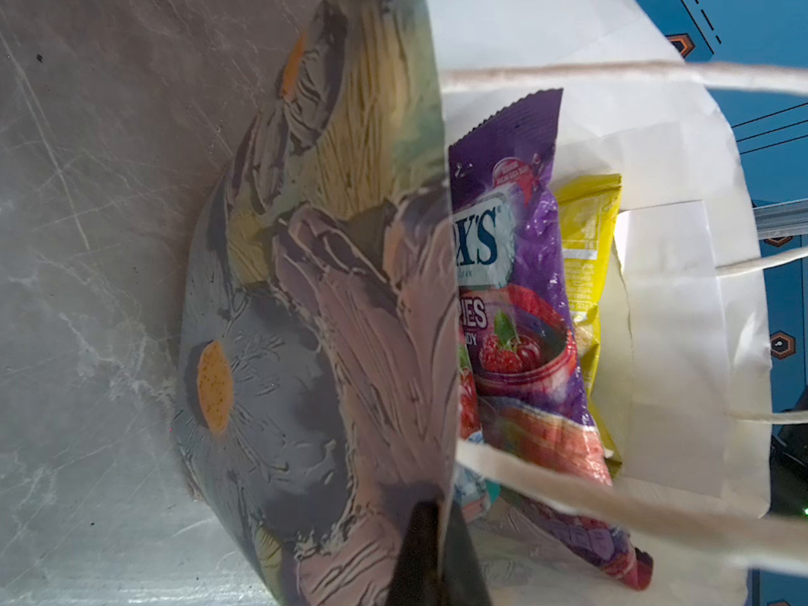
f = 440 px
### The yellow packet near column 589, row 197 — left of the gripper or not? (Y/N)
N

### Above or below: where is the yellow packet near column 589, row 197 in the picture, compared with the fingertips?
above

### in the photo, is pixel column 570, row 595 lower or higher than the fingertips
lower

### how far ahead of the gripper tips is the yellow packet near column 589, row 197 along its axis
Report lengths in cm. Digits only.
16.6

